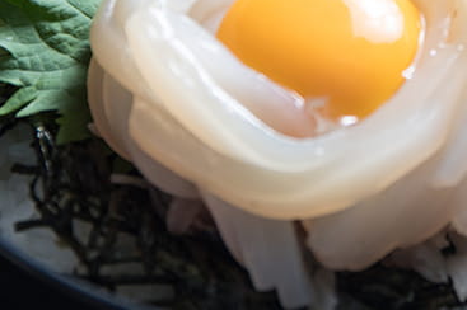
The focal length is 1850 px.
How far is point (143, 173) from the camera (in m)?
0.321
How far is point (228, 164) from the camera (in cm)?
30.8
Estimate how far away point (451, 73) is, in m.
0.320
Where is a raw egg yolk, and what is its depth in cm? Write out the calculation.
Pixel: (326, 34)
Endpoints: (227, 14), (415, 52)
Span in the image = sqrt((415 - 227)**2 + (52 - 14)**2) = 192 px
Physical span ~ 3.4 cm
Distance = focal length * physical span / span in the image = 1850 * 3.4 / 192 = 32.8 cm
